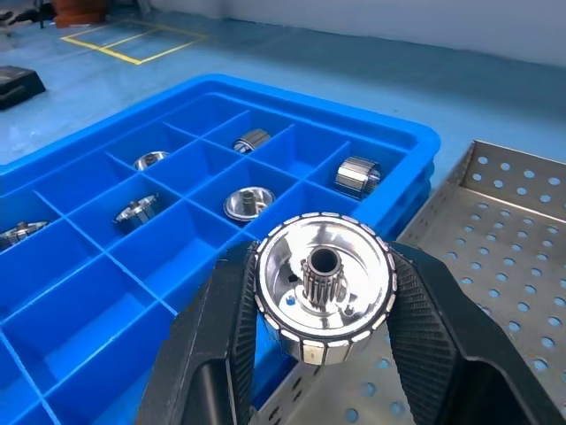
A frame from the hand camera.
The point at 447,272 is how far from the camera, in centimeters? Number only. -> 7.6
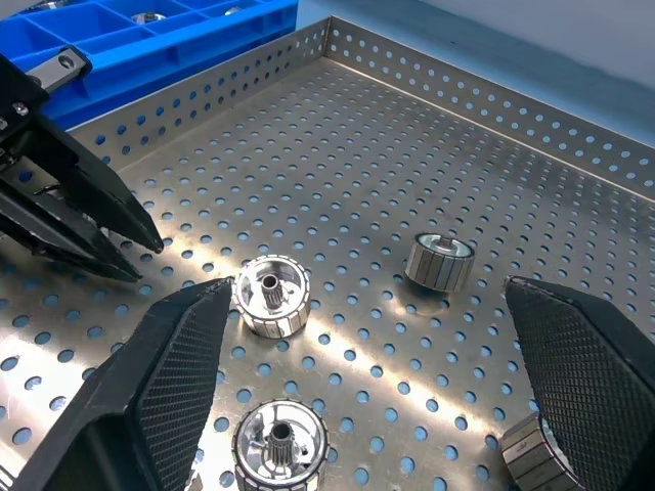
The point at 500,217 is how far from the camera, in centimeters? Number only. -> 31.7
